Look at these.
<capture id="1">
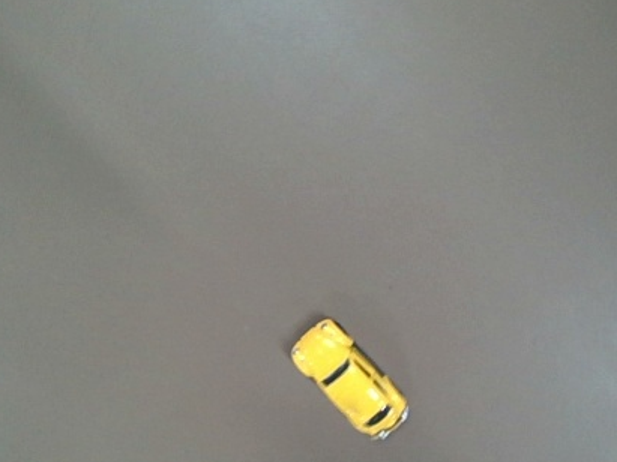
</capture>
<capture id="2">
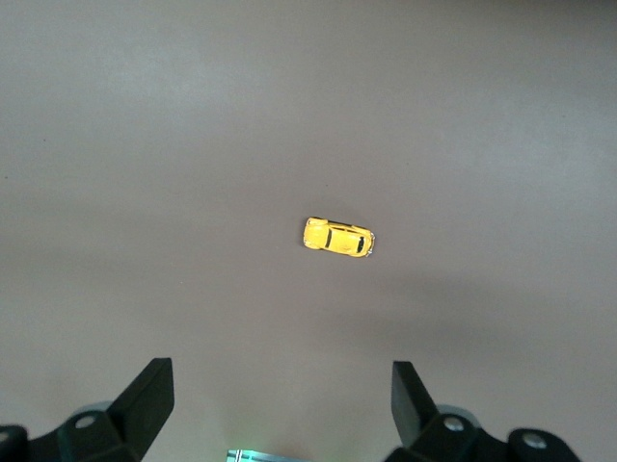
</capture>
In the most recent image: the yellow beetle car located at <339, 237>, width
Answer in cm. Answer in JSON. {"answer_cm": 4.5}
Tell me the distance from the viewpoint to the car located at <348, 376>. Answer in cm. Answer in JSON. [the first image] {"answer_cm": 46.0}
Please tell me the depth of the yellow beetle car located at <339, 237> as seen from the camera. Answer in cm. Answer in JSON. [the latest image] {"answer_cm": 56.1}
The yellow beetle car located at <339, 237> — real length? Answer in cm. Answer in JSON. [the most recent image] {"answer_cm": 10.8}
